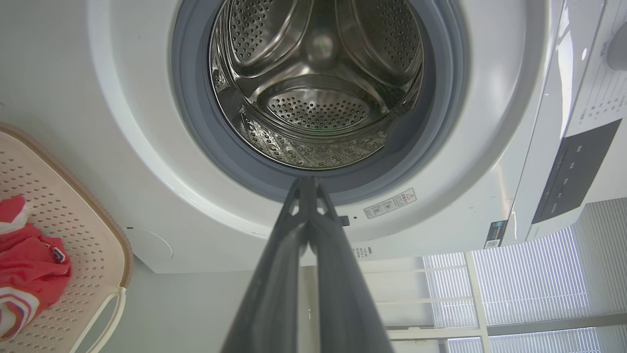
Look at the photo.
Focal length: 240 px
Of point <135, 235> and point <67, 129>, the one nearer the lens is point <67, 129>.
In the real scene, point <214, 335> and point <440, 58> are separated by 90.3 centimetres, point to point.
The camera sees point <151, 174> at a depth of 36.2 centimetres.
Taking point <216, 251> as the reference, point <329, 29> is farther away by 11.2 centimetres.
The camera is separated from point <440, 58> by 25.4 centimetres.
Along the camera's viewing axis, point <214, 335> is 73.3 centimetres out.
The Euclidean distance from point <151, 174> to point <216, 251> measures 19.4 centimetres.
